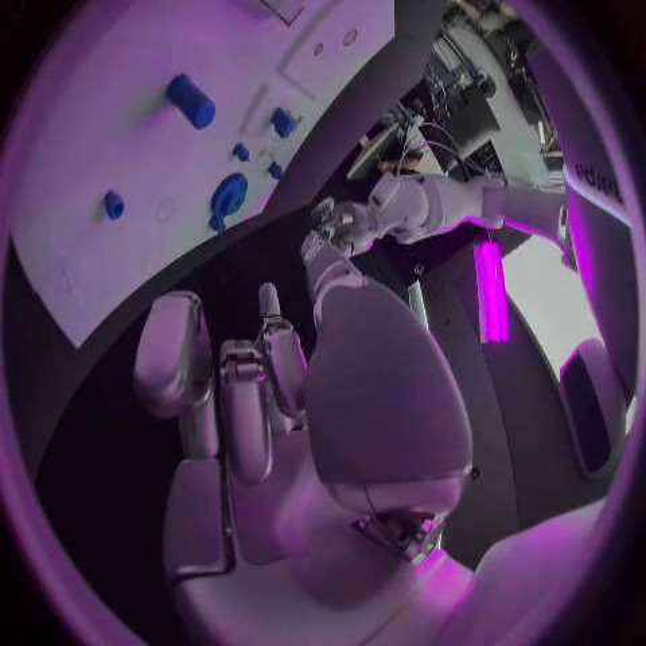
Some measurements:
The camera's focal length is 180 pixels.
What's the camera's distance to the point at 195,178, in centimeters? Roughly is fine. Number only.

14

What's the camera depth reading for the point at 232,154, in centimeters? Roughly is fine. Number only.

16

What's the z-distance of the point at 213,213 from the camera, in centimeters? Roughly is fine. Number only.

21

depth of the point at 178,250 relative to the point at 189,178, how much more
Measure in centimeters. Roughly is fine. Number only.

7

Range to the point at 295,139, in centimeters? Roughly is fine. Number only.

24

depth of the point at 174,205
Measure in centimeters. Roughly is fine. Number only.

14

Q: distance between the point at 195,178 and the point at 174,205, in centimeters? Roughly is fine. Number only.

3

